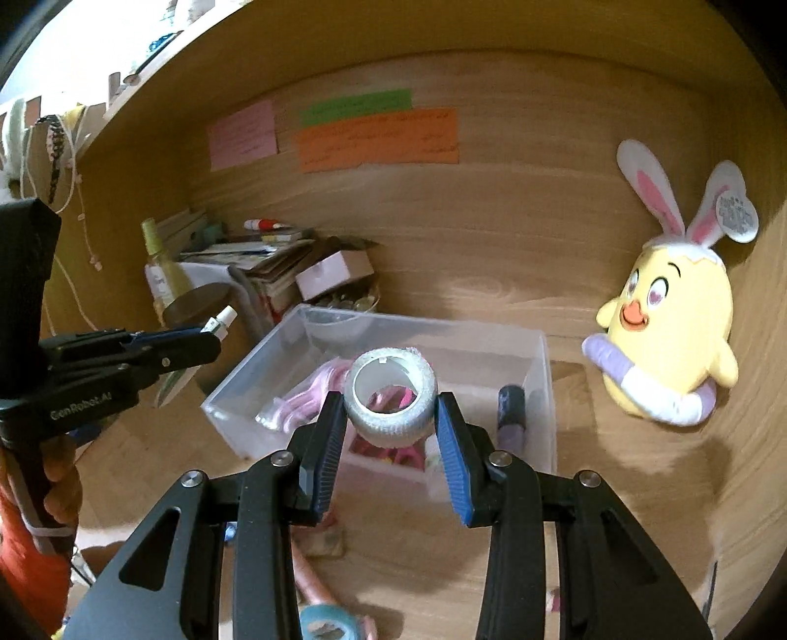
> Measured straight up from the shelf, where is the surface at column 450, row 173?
19.8 centimetres
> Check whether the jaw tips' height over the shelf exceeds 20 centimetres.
nope
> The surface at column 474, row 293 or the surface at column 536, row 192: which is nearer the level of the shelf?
the surface at column 474, row 293
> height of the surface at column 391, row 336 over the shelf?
5.3 centimetres
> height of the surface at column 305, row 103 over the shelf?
31.2 centimetres
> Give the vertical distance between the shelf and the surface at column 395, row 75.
32.3 centimetres
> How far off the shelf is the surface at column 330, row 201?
17.1 centimetres
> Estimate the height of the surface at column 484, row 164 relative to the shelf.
21.0 centimetres
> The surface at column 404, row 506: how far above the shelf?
0.0 centimetres
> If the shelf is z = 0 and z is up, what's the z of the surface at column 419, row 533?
0.0 centimetres
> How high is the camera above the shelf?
23.2 centimetres
